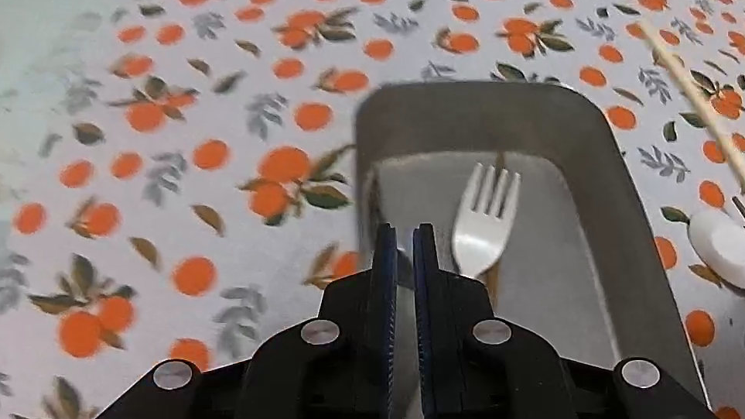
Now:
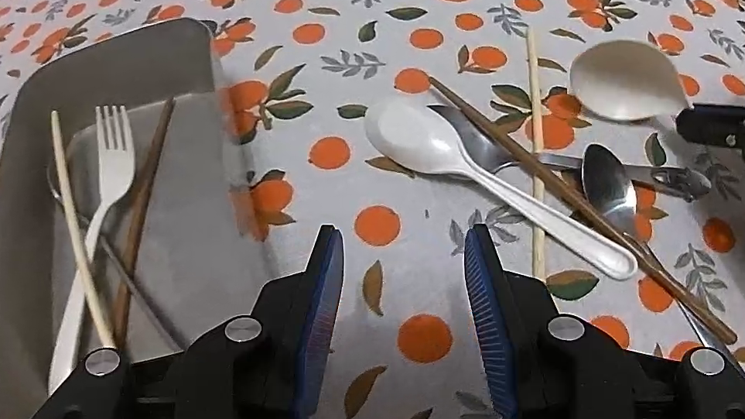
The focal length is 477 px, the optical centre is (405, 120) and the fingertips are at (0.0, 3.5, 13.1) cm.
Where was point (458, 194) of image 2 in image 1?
out of view
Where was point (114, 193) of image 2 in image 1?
[479, 261]
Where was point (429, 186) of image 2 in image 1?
[732, 297]
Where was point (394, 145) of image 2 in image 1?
[724, 259]
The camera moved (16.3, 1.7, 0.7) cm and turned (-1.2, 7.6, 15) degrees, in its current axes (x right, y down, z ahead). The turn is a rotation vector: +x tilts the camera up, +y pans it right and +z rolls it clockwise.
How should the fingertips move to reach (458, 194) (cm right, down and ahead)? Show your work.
In image 1: out of view, so can't triangulate
Depth: about 22.5 cm
Right of the camera = (x - centre x) * depth / focal length = (458 - 405) * 22.5 / 477 = 2.5 cm
Down from the camera = (y - centre y) * depth / focal length = (194 - 120) * 22.5 / 477 = 3.5 cm
Offset = (right, down, depth) - fingertips = (2.5, 3.5, 22.5) - (0.0, 3.5, 13.1) = (2.5, 0.0, 9.4) cm
Is that point where the fingertips would close? no
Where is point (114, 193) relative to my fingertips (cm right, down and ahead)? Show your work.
In image 1: (479, 261)
Lens distortion: too large to triangulate
Depth: about 20.2 cm
Right of the camera: about -14.3 cm
Down from the camera: about 3.6 cm
Offset = (right, down, depth) - fingertips = (-14.3, 3.6, 20.2) - (0.0, 3.5, 13.1) = (-14.3, 0.1, 7.1) cm
Is that point where the fingertips would close? no
